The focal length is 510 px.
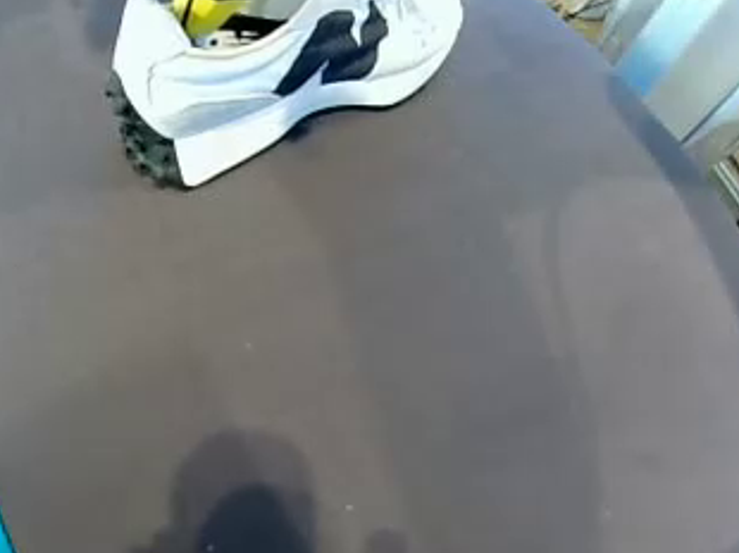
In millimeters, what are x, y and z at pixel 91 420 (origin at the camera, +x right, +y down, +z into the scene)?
(-145, 69, 225)

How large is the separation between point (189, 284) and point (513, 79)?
0.33 m

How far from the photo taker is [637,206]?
381 millimetres

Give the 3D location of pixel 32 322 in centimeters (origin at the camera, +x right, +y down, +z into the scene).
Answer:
(-19.3, 1.7, 24.3)

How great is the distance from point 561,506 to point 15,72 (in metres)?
0.53

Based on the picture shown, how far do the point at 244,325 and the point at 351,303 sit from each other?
0.06 meters

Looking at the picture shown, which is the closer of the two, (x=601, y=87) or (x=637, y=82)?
(x=601, y=87)

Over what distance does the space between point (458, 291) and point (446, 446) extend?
0.09 meters

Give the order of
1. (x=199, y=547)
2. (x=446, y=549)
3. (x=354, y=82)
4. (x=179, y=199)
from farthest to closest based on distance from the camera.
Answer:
(x=354, y=82) > (x=179, y=199) > (x=446, y=549) > (x=199, y=547)

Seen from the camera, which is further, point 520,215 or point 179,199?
point 520,215

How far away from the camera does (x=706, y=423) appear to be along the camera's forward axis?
0.987 ft

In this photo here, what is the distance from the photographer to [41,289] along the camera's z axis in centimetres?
25.3

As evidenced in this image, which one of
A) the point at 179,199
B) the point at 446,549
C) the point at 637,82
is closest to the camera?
the point at 446,549

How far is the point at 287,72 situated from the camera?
0.28 m

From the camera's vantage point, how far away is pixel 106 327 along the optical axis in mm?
250

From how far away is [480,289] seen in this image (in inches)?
12.07

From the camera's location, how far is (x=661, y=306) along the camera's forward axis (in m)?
0.34

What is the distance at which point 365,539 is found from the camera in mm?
225

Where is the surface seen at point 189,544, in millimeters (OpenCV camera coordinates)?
(-88, 127, 207)

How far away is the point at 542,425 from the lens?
0.27 meters

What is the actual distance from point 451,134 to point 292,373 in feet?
0.71

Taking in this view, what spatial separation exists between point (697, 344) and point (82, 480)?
0.42 m

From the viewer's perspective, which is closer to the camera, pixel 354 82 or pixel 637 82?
pixel 354 82
